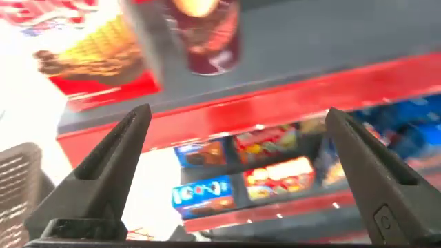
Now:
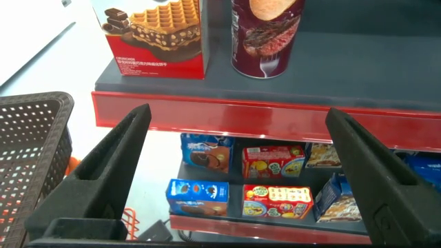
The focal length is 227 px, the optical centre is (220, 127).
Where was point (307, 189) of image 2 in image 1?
[305, 158]
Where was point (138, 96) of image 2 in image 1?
[101, 127]
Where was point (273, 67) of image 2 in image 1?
[226, 59]
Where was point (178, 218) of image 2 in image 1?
[192, 221]
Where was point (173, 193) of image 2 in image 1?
[178, 201]
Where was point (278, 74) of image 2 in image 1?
[234, 64]
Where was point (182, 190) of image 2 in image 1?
[185, 195]
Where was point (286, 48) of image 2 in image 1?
[234, 36]
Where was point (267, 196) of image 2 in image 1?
[268, 178]
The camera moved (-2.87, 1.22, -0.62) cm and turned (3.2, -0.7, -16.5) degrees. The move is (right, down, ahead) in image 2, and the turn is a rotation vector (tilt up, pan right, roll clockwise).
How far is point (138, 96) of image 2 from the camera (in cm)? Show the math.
Same point in image 1: (101, 127)
Lens distortion: small
Without the rotation = (101, 127) rotated by (-3.2, 0.7, 16.5) degrees = (108, 106)
Disparity in x = 108 - 138 = -30 px
Pixels from centre = 108 - 220 = -112 px
Depth = (focal length × move right - pixels from centre × move ahead) / disparity = (227 × (-2.87) - (-112) × (-0.62)) / (-30) = (-651.49 - 69.44) / (-30) = -720.93 / (-30) = 24.0 cm
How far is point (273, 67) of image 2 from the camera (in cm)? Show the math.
Same point in image 1: (226, 59)
Lens distortion: small
Without the rotation = (226, 59) rotated by (-3.2, 0.7, 16.5) degrees = (246, 77)
Disparity in x = 246 - 273 = -27 px
Pixels from centre = 246 - 220 = 26 px
Depth = (focal length × move right - pixels from centre × move ahead) / disparity = (227 × (-2.87) - 26 × (-0.62)) / (-27) = (-651.49 - (-16.12)) / (-27) = -635.37 / (-27) = 23.5 cm
